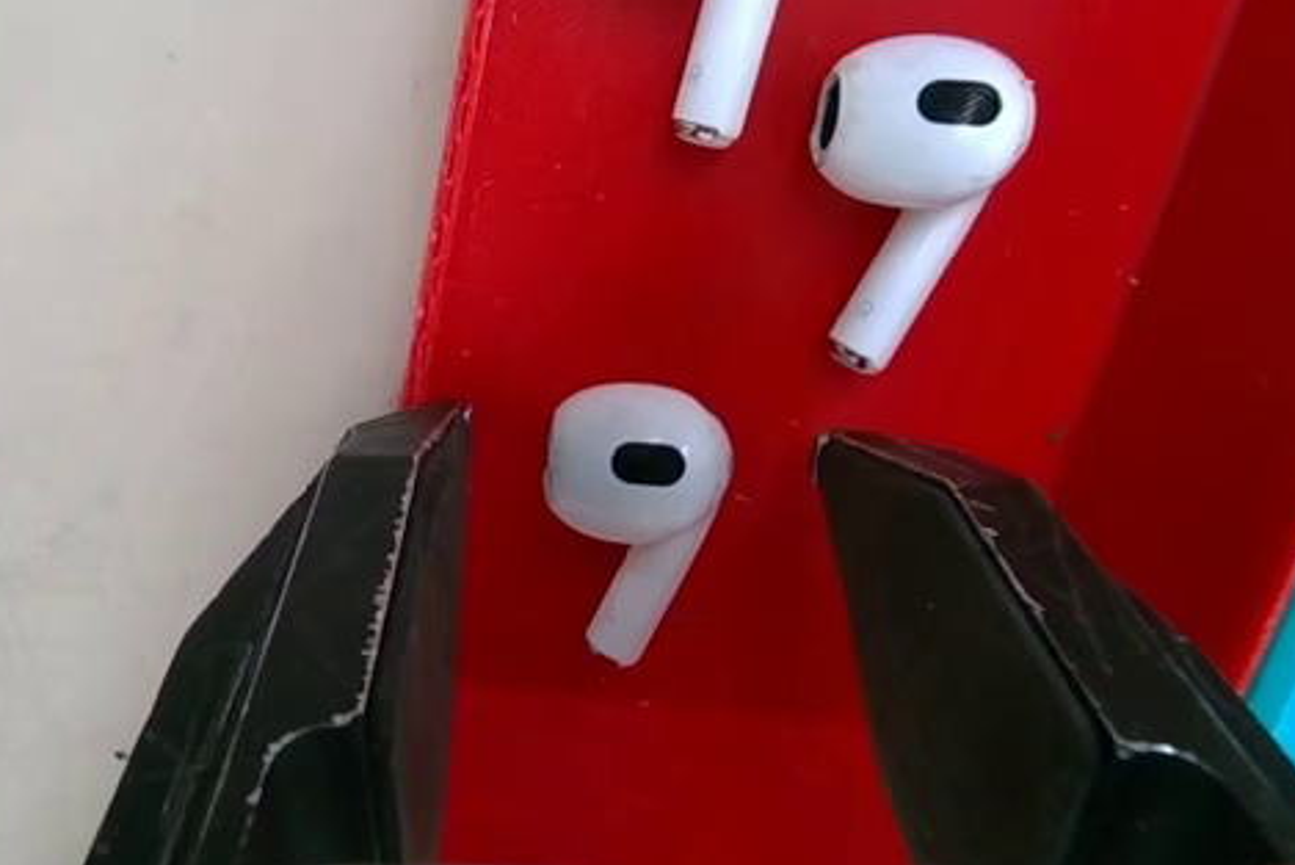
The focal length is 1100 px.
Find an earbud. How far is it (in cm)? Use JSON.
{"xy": [641, 457], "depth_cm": 9.7}
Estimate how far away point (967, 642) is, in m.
0.077
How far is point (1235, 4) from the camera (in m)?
0.099
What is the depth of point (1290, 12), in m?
0.094
